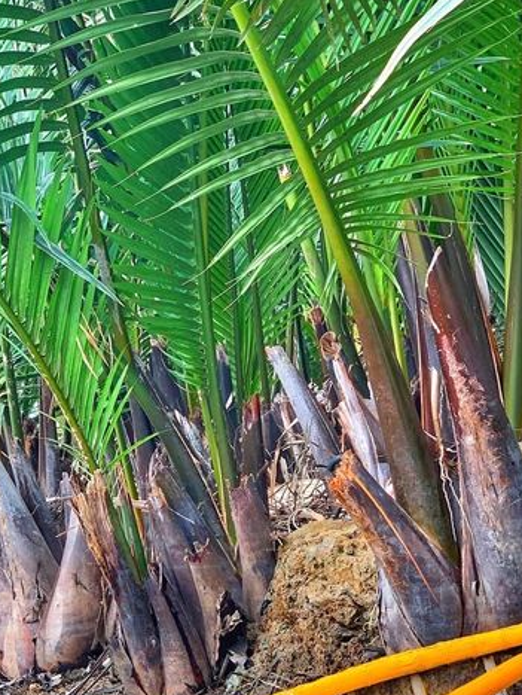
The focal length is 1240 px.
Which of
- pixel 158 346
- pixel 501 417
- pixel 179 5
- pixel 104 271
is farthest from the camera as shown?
pixel 158 346

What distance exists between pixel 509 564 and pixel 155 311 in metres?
1.63

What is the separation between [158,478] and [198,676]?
77 cm

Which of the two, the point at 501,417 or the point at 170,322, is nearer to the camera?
the point at 501,417

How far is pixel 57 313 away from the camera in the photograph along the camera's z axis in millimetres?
4480

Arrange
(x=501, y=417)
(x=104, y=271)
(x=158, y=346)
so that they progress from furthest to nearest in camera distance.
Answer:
(x=158, y=346) > (x=104, y=271) > (x=501, y=417)

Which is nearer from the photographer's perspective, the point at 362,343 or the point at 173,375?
the point at 362,343

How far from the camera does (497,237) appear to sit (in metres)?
4.63

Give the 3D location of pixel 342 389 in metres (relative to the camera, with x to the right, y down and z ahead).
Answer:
(0.26, 0.13, 3.89)

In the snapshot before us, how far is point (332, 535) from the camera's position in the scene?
4.58m

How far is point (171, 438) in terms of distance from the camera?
4.63 m

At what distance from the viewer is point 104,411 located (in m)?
4.57

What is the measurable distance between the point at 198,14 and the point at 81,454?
188 centimetres

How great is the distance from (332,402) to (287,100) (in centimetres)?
214

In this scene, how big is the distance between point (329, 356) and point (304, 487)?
1.26 meters

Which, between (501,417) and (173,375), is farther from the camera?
(173,375)

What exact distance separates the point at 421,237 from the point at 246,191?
0.96 metres

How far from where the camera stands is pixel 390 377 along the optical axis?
3507 millimetres

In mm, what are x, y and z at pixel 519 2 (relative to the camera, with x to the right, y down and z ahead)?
(683, -907, 3369)

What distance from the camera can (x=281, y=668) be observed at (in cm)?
435

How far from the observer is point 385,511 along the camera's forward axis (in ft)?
11.5

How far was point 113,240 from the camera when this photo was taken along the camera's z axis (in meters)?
4.21

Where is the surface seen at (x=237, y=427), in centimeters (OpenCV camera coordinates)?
(-10, 33, 515)
